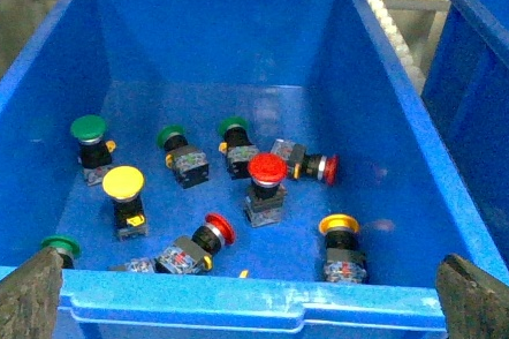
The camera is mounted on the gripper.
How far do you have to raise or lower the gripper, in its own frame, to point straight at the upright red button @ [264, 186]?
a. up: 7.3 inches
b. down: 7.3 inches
b.
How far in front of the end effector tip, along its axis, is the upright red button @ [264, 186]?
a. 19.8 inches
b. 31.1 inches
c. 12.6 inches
c.
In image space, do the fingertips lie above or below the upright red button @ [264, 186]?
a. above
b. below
b.
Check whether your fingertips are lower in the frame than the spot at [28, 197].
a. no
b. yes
b.
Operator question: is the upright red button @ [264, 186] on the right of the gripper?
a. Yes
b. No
a.
